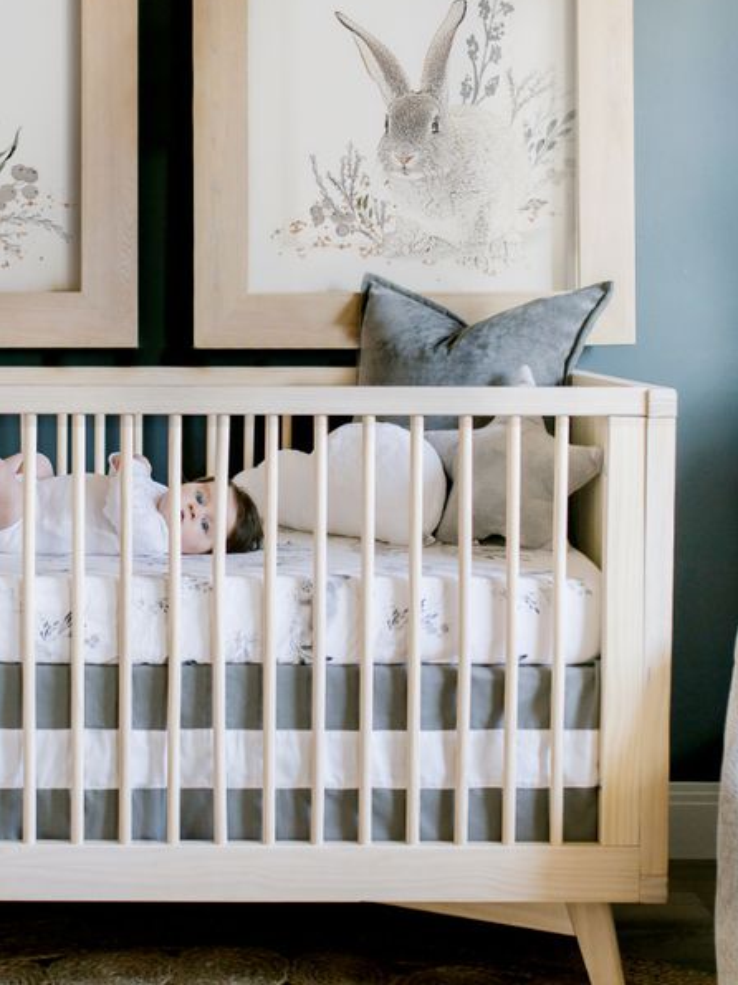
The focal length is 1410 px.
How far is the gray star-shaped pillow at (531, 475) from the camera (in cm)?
203.3
